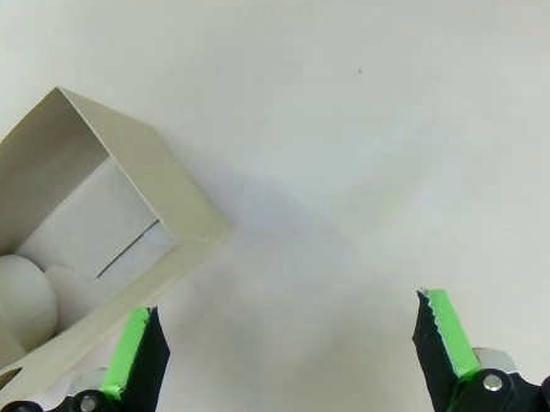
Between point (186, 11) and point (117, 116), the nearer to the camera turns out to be point (117, 116).
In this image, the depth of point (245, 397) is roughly 244 millimetres.
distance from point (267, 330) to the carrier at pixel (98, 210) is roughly 123 millimetres
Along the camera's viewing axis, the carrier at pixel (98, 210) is 258 millimetres out.
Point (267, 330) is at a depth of 243 millimetres.
